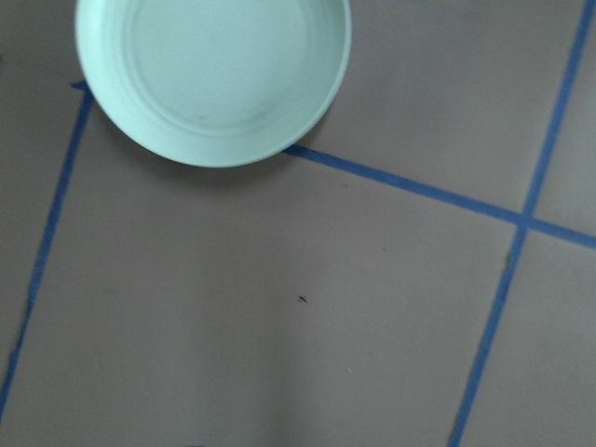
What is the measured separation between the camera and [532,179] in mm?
378

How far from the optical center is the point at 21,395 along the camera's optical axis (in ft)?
1.329

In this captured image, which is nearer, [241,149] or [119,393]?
[241,149]

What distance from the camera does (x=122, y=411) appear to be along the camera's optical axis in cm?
40.0

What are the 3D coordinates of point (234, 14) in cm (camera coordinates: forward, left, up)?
(38.0, 5.7, 18.4)

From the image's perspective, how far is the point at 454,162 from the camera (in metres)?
0.382

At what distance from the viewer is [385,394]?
387 millimetres

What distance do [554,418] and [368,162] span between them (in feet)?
0.919

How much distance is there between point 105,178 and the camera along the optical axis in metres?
0.398

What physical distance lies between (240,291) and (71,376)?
0.180m

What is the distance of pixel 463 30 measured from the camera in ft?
1.245

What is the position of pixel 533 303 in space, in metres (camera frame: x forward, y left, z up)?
(0.379, -0.206, -0.072)

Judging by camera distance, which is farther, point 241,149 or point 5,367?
point 5,367

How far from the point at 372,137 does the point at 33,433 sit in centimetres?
41.9

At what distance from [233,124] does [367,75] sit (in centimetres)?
12.6

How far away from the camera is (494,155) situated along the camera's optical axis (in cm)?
38.0

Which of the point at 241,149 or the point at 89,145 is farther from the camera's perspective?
the point at 89,145

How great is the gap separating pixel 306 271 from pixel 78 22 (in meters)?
0.288

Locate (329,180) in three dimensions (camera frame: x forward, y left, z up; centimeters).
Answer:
(38.5, -2.7, 3.7)

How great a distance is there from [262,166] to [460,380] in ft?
0.856

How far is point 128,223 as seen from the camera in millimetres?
397
